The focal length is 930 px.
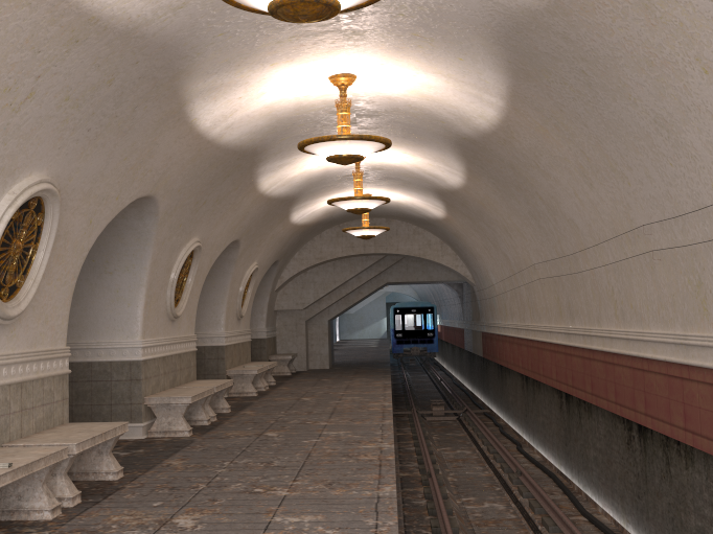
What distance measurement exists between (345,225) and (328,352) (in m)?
4.28

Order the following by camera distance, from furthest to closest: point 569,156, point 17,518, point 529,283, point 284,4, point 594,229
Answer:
point 529,283 > point 594,229 > point 569,156 > point 17,518 > point 284,4

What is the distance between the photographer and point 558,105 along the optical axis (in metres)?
8.24

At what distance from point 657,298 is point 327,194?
34.9ft

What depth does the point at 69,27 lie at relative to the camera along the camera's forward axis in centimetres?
607

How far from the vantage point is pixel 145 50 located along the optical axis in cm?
719

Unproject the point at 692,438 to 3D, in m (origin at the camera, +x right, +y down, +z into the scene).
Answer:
(2.77, 1.41, 7.80)

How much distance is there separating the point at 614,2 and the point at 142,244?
7118 mm

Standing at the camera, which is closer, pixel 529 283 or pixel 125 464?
pixel 125 464

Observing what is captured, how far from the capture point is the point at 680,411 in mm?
8106

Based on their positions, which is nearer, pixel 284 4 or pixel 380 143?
pixel 284 4

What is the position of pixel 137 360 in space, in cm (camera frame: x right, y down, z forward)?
(-276, 117, 1161)

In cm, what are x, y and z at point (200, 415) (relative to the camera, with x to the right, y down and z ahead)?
(-218, 207, 1292)

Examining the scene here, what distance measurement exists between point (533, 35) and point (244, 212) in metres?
8.67

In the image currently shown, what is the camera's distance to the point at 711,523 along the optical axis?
7742mm

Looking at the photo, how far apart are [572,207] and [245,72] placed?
13.1 ft

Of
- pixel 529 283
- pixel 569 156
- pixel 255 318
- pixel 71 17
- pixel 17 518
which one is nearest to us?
pixel 71 17

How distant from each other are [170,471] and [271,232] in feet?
33.1

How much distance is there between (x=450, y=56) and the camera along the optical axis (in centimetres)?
862

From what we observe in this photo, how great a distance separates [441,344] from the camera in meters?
45.6

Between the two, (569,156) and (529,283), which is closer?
(569,156)

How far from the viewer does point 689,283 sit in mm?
7549

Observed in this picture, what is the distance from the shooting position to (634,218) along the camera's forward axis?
335 inches
